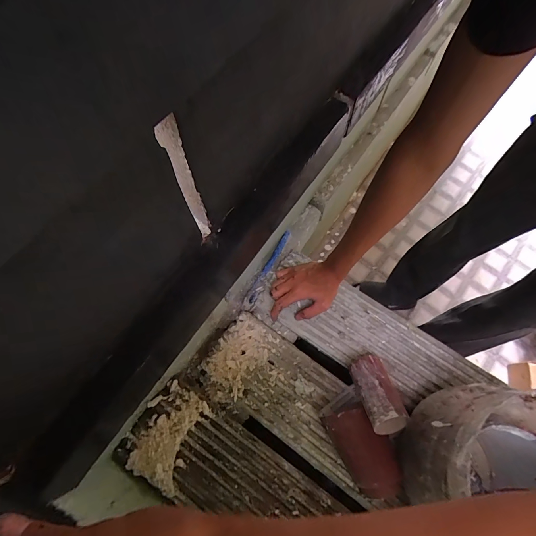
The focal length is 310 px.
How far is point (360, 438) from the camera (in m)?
0.448
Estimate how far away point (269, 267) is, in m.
0.634
